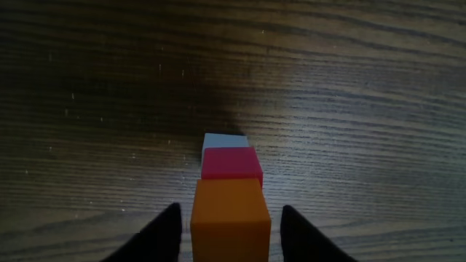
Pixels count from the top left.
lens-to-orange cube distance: 7.6 centimetres
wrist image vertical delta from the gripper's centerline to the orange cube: up: 1.6 centimetres
